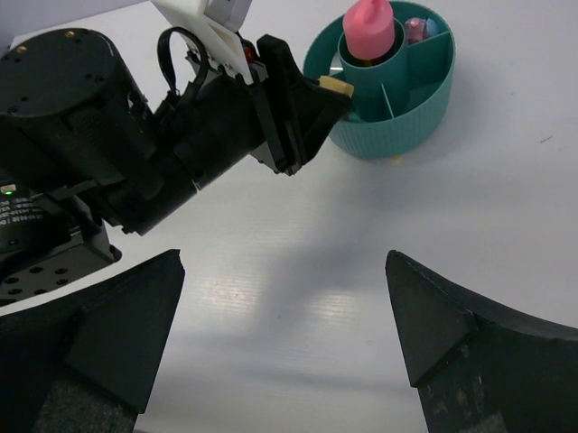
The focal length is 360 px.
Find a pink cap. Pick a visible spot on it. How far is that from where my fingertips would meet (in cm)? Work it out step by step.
Where the fingertips would meet: pixel (283, 259), depth ≈ 14.9 cm
Pink cap: pixel (368, 23), depth ≈ 28.5 cm
Ahead = object depth − fingertip depth = 28.5 − 14.9 = 13.6 cm
Right of the fingertips ≈ 6.3 cm
Down from the fingertips ≈ -17.4 cm
Distance = √(ahead² + right² + down²) = √(13.6² + 6.3² + (-17.4)²) = 23.0 cm
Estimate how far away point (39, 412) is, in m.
0.071
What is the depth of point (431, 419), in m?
0.099
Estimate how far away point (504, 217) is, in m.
0.351
